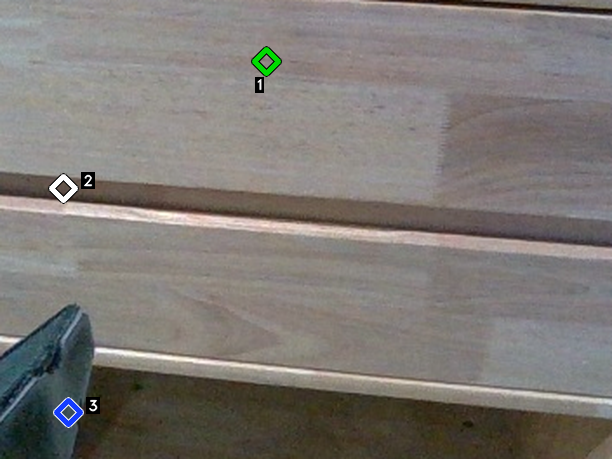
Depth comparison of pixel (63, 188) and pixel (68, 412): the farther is pixel (63, 188).
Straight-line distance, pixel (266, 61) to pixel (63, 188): 18.2 cm.
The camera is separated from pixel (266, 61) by 39.3 cm.
